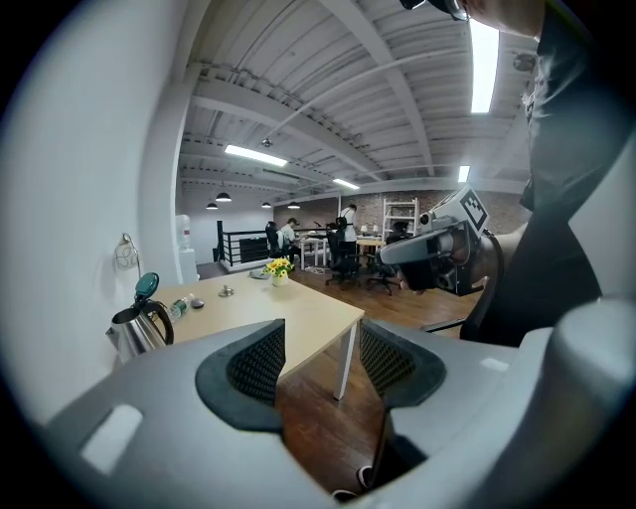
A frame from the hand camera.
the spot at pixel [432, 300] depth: 6.9 feet.
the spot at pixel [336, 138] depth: 8.3 feet.
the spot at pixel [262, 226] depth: 17.9 feet.
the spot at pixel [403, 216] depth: 14.0 feet.
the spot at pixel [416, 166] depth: 10.0 feet.
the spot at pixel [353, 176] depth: 14.9 feet.
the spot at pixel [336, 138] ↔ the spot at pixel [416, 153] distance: 6.4 feet.
